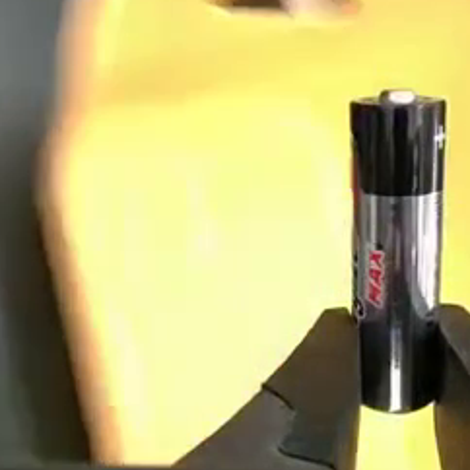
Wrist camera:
Prompt: If you measured the silvery-and-black battery with a tape, what would you get along its longest side?
A) 49 millimeters
B) 24 millimeters
C) 100 millimeters
D) 206 millimeters
Response: A)

Prompt: How much is the width of the silvery-and-black battery?
Response: 13 millimeters

Prompt: Give the depth of the silvery-and-black battery relative to the camera.
A) 183 millimeters
B) 92 millimeters
Response: B)

